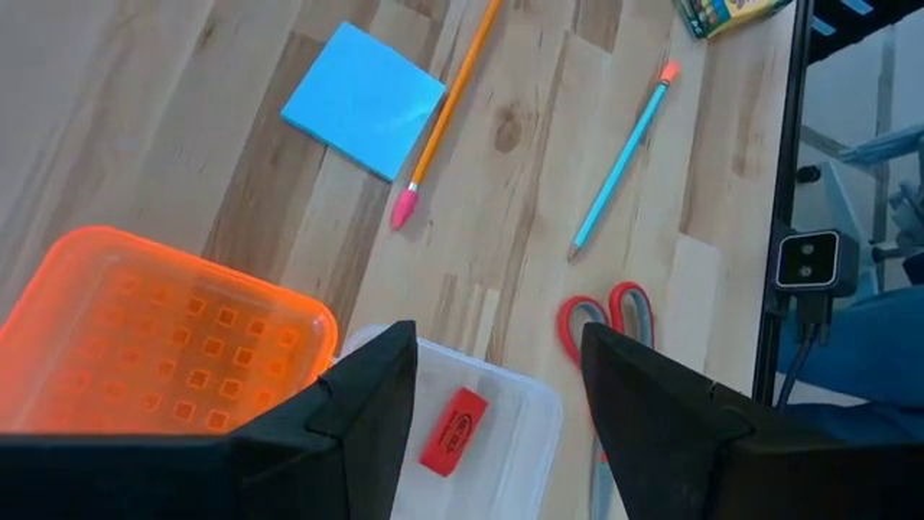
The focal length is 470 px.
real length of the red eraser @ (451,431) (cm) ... 5
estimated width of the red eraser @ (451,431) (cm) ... 2
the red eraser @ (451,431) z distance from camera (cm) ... 28
